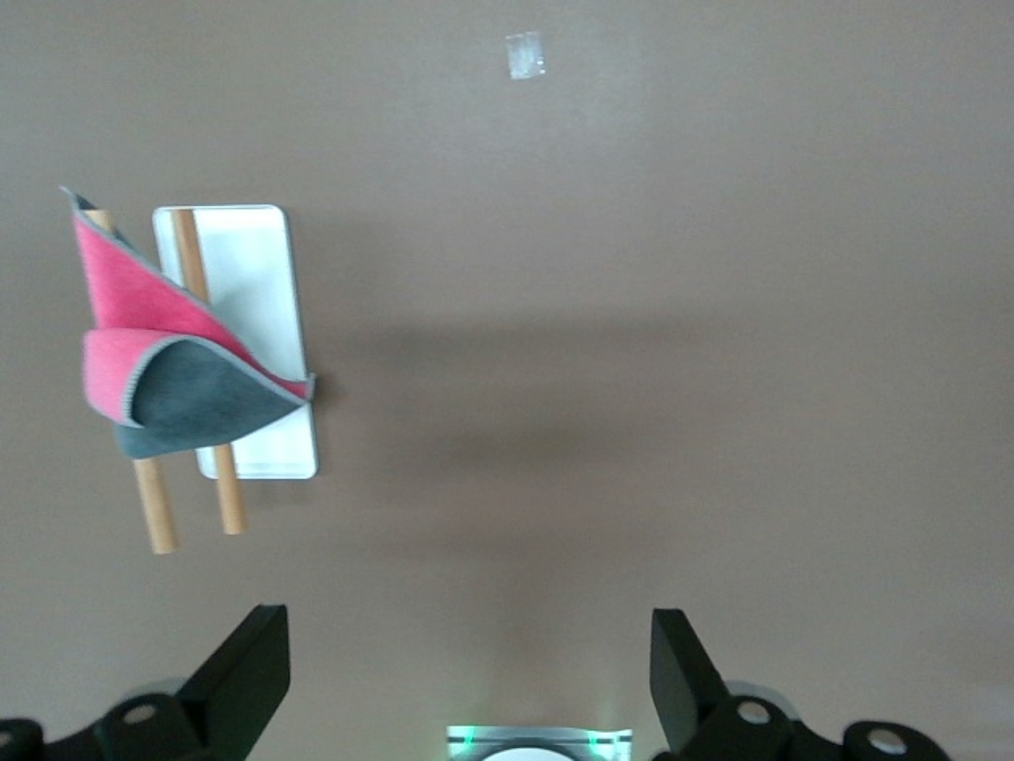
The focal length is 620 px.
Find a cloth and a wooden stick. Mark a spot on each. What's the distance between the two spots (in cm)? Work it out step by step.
Cloth: pixel (175, 379), depth ≈ 40.8 cm
Wooden stick: pixel (184, 225), depth ≈ 40.0 cm
Difference across the image ≈ 10.1 cm
Depth difference = 40.8 - 40.0 = 0.8 cm
Distance = √(difference across the image² + depth difference²) = √(10.1² + 0.8²) = 10.1 cm
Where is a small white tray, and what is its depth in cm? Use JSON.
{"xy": [244, 238], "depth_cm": 50.1}
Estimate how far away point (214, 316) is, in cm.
42.0
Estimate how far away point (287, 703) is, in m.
0.645
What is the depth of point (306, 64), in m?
0.464
